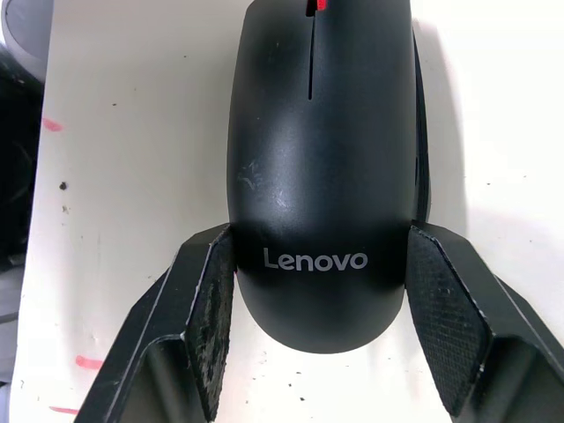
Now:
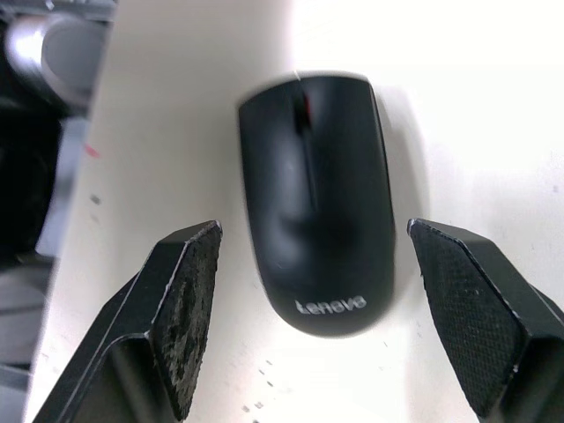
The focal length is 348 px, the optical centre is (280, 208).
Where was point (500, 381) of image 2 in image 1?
on the gripper
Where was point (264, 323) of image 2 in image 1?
hidden
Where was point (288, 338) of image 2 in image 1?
hidden
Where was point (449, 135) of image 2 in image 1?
[511, 59]
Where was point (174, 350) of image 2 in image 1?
on the gripper
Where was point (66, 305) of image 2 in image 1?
[38, 315]
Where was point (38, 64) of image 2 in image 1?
[1, 38]
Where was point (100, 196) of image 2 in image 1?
[67, 180]
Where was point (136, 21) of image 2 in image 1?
out of view
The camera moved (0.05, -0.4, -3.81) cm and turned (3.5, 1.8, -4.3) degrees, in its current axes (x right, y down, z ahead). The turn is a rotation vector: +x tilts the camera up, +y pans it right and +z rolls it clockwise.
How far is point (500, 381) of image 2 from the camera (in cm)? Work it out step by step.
Same point in image 1: it moves with the camera, so can't triangulate
Estimated depth ≈ 6.2 cm
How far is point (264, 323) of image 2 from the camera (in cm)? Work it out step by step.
Same point in image 1: hidden, so can't triangulate
Estimated depth ≈ 16.0 cm
